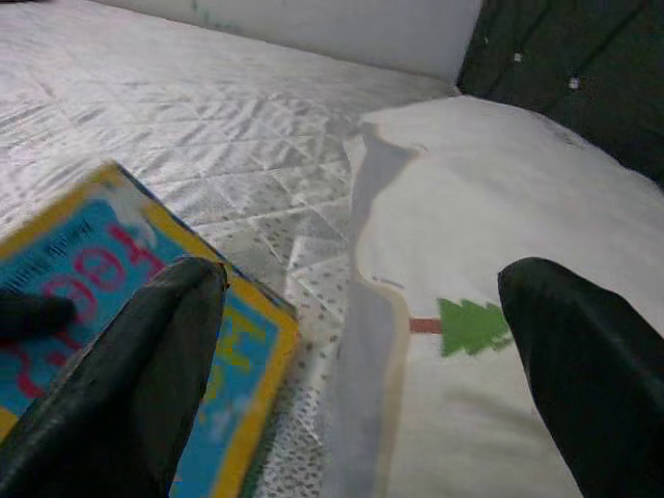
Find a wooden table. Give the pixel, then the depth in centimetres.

I can't see the wooden table here.

Check whether the camera can see a small green tree. Reply YES or NO.

YES

Give me the range from the camera to the surface at column 21, row 253. Report lengths in centimetres.

About 23.7 cm.

Okay, the surface at column 472, row 123 versus the surface at column 474, row 331: which one's closer to the camera?

The surface at column 474, row 331 is in front.

